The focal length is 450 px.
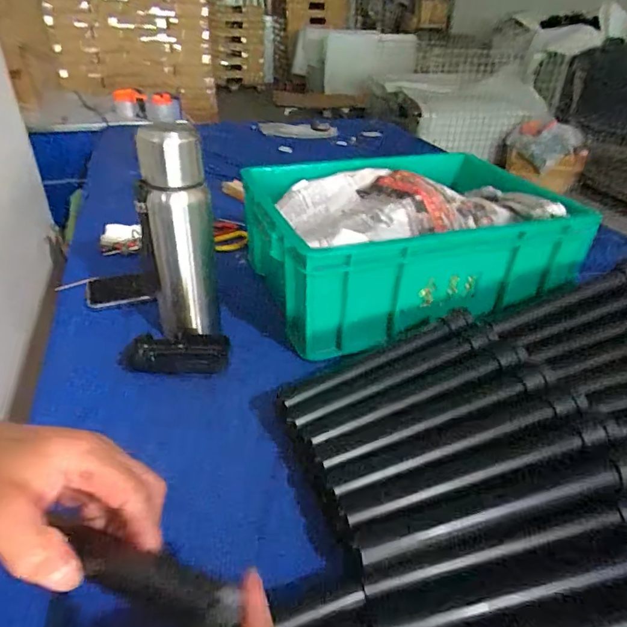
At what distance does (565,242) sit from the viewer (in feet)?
1.853

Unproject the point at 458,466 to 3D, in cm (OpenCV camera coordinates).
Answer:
(11.7, 12.3, 36.5)

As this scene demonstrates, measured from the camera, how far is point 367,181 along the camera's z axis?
680mm

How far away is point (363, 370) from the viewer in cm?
45.3

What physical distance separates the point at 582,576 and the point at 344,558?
16.5 centimetres

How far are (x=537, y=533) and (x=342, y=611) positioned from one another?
0.156 m

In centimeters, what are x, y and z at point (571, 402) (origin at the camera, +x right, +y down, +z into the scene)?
(23.4, 8.1, 41.4)

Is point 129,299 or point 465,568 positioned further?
point 129,299

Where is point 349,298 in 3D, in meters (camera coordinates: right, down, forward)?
(0.040, -0.016, 0.503)

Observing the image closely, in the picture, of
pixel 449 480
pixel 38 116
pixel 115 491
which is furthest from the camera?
pixel 38 116

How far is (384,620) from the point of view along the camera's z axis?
29.2 centimetres

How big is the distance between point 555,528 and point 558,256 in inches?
13.91

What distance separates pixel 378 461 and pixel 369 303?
199 mm

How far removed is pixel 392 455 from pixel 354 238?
8.52 inches

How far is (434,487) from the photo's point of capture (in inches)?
13.70

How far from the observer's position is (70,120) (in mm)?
1537

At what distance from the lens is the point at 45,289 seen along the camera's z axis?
1.311 meters

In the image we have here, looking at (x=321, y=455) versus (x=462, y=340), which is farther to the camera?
(x=462, y=340)

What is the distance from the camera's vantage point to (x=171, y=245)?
0.497 meters

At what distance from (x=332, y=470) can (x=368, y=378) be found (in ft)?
0.355

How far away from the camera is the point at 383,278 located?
1.653 ft

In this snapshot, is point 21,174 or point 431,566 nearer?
point 431,566

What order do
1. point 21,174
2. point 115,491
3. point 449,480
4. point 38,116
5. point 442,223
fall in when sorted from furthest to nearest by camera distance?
point 38,116, point 21,174, point 442,223, point 449,480, point 115,491
